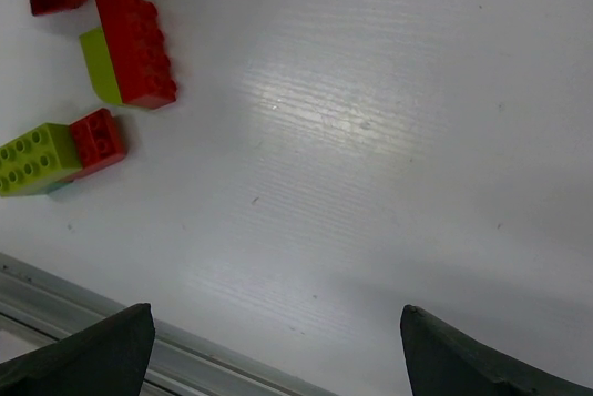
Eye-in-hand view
Input: Which of the green lego located at column 40, row 158 or the red studded plastic brick located at column 129, row 18 could be slid left, as the camera sees it, without getting any closer to the other?
Output: the green lego
Input: If the picture loses rows of pixels from its bottom, does the green lego located at column 40, row 158 outlast the red studded plastic brick located at column 129, row 18?
Output: no
Input: Sorting the green lego located at column 40, row 158 and the red studded plastic brick located at column 129, row 18 by pixel row counted from the top, smallest first, which ends up first in the list: the green lego located at column 40, row 158 or the red studded plastic brick located at column 129, row 18?
Output: the red studded plastic brick
Input: In a photo editor, should I drag the green lego located at column 40, row 158 right or left to bring it horizontally closer to the red studded plastic brick located at column 129, row 18?
Output: right
